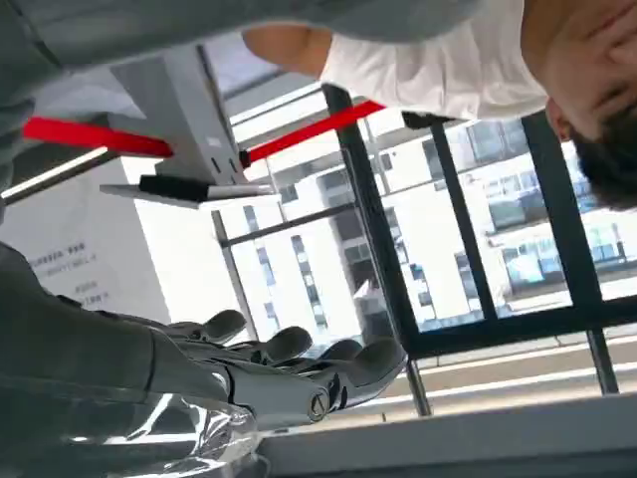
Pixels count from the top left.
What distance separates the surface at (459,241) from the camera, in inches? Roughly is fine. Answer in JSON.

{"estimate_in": 127}

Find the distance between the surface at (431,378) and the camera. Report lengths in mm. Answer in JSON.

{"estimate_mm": 3460}

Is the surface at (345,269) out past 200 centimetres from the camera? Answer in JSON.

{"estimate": true}

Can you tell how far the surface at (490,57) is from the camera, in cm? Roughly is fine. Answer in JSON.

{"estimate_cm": 59}

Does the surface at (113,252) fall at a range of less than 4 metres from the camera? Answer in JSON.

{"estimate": true}

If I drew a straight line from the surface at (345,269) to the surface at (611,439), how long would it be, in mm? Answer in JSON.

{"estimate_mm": 2067}

